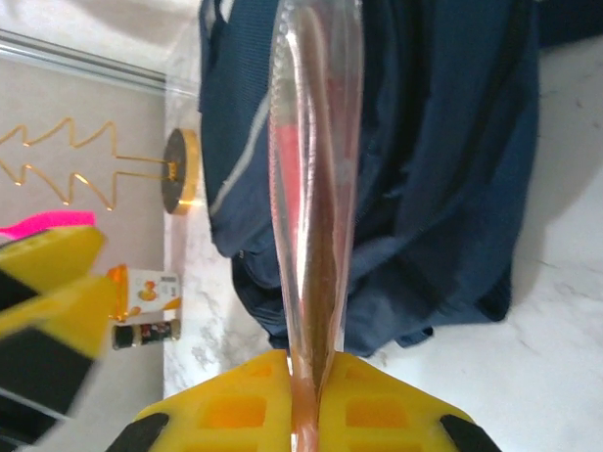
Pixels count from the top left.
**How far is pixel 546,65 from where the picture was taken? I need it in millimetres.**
205 millimetres, roughly.

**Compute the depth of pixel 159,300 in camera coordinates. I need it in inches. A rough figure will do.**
About 26 inches.

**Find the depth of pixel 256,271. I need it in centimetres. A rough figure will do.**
Its depth is about 32 centimetres.

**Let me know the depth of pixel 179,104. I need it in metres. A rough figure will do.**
0.74 metres, roughly.

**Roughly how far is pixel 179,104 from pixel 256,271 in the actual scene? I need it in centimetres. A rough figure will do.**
54 centimetres or so.

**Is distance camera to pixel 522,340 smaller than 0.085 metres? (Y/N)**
N.

